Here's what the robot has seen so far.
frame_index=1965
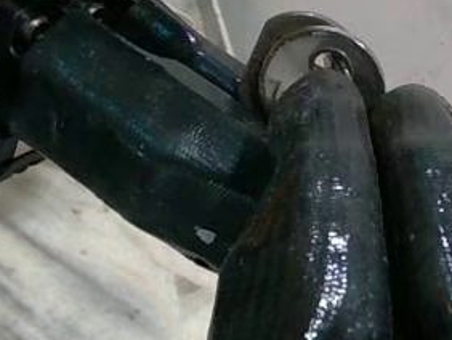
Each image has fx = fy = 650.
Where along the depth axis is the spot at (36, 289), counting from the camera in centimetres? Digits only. 108.2
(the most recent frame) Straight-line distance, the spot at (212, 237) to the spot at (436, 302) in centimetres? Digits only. 5.1
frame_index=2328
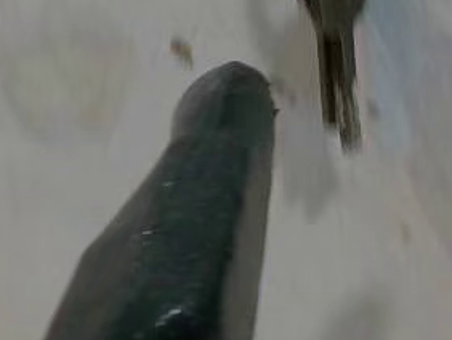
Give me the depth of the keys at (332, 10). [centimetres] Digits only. 13.0
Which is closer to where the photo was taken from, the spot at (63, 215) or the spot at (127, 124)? spot at (127, 124)
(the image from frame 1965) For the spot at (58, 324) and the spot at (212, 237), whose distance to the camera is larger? spot at (58, 324)
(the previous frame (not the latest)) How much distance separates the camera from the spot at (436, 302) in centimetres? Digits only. 6.0
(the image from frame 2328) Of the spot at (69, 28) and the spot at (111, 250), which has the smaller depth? spot at (111, 250)
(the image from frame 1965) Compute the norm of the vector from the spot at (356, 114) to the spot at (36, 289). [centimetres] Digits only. 106.2
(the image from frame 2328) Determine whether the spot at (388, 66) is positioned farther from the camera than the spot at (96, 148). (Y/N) N
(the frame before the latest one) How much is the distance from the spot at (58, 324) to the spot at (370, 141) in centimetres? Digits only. 103.7
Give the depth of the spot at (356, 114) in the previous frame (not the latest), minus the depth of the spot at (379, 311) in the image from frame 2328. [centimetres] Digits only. -8.7
